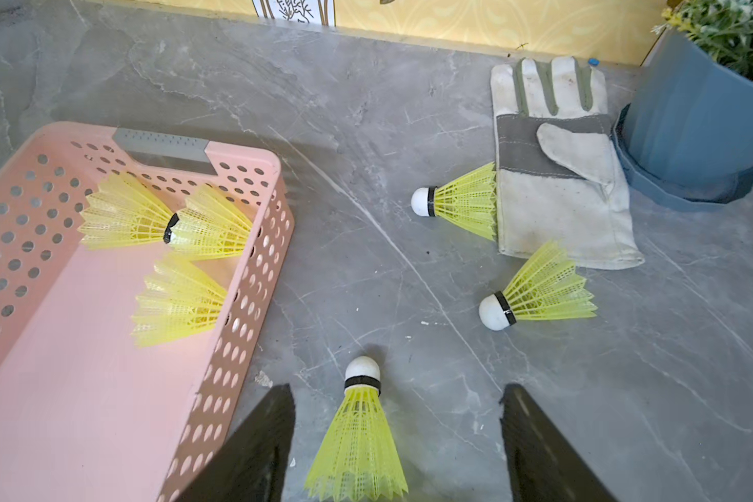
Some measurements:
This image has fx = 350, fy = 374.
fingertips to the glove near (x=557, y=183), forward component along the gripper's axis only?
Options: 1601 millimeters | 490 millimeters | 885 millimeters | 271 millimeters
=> 271 millimeters
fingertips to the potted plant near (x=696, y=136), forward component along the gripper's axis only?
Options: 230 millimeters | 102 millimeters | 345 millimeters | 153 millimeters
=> 230 millimeters
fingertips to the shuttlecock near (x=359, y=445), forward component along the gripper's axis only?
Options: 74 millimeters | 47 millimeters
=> 74 millimeters
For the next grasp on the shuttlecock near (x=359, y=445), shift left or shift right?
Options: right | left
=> left
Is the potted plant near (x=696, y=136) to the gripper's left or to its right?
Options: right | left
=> right
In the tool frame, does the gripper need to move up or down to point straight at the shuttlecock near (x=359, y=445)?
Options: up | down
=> down
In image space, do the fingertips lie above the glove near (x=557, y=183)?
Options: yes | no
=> no
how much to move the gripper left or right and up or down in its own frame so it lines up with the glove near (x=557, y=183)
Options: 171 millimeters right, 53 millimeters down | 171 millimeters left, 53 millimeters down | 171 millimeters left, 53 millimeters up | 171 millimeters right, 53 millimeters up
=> 171 millimeters right, 53 millimeters down
